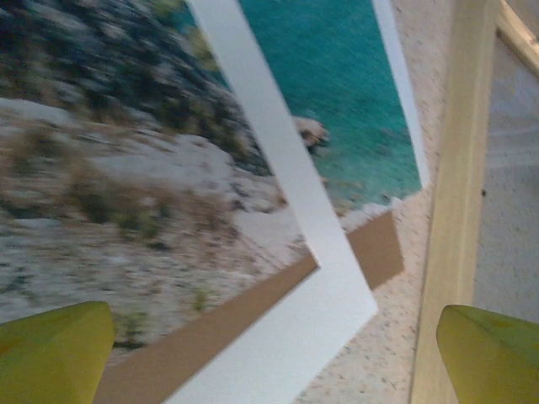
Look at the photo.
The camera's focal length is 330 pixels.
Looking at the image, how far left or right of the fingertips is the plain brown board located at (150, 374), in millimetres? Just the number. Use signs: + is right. -52
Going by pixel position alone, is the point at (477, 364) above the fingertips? no
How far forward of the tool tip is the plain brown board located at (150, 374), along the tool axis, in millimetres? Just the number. 20
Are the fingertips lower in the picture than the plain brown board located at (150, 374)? no
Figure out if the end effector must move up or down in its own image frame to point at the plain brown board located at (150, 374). down
